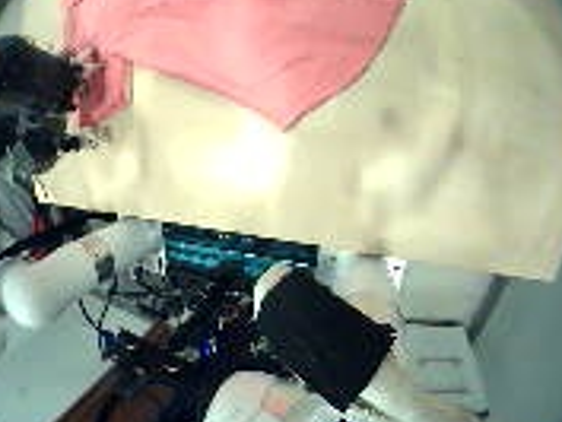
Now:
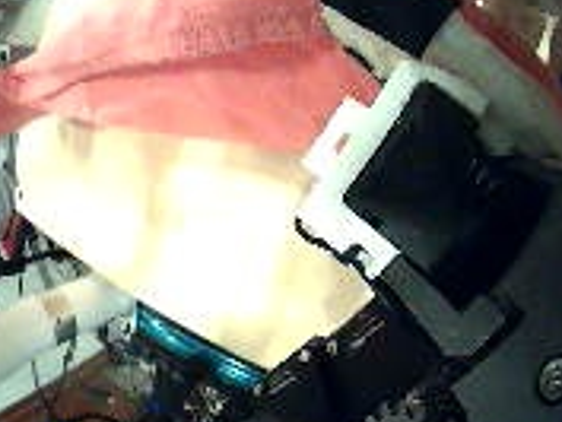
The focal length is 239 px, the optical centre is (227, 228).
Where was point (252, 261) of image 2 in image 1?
[240, 144]
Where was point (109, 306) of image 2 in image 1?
[139, 241]
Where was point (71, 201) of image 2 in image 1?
[86, 165]
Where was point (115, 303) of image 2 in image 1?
[144, 237]
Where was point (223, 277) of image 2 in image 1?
[222, 167]
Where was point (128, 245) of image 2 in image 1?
[142, 177]
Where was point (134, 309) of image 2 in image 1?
[161, 240]
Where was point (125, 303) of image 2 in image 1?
[152, 236]
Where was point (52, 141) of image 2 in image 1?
hidden
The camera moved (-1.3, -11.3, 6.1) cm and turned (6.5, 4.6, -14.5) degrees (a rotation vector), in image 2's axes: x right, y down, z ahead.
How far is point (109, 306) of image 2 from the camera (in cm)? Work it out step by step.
In image 1: (139, 241)
Lens distortion: too large to triangulate
Depth by eye ≈ 39.7 cm
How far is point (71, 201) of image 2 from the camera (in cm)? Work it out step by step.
In image 1: (86, 165)
Lens distortion: too large to triangulate
Depth by eye ≈ 40.8 cm
